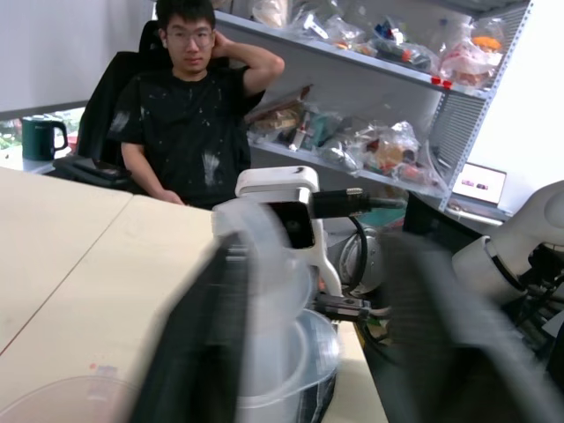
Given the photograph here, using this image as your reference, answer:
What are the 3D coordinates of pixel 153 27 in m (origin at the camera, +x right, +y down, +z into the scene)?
(-0.398, -0.572, 1.060)

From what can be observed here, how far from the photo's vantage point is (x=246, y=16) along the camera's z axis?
4.316ft

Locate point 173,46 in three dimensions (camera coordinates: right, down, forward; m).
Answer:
(-0.309, -0.471, 0.973)

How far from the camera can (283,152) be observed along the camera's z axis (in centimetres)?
154.2

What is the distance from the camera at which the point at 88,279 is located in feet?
1.389

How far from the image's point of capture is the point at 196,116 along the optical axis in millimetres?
1057

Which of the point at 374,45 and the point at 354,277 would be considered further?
the point at 374,45

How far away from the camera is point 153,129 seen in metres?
1.042

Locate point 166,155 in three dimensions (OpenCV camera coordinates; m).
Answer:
(-0.352, -0.175, 1.055)

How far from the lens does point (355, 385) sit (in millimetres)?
375

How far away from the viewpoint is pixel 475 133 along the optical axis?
144.4 cm

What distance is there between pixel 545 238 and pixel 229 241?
32.7 centimetres

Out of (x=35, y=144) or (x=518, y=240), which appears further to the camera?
(x=35, y=144)

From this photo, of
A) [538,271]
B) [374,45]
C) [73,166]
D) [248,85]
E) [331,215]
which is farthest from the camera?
[374,45]

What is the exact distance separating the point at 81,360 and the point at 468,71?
5.155 ft

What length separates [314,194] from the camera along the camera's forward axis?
0.218m

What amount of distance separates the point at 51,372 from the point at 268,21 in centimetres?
132.0

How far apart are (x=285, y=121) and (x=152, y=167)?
2.215 feet

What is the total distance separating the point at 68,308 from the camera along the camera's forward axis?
376mm

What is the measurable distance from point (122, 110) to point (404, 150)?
1139 mm

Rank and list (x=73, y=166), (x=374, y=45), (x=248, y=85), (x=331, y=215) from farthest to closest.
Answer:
(x=374, y=45), (x=248, y=85), (x=73, y=166), (x=331, y=215)

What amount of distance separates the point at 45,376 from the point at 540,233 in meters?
0.459
